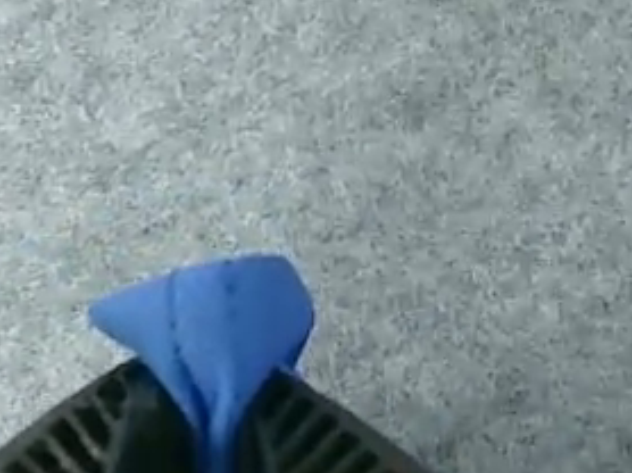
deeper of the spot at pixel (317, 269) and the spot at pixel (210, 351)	spot at pixel (317, 269)
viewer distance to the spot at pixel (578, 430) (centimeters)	21
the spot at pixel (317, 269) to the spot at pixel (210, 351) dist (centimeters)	10
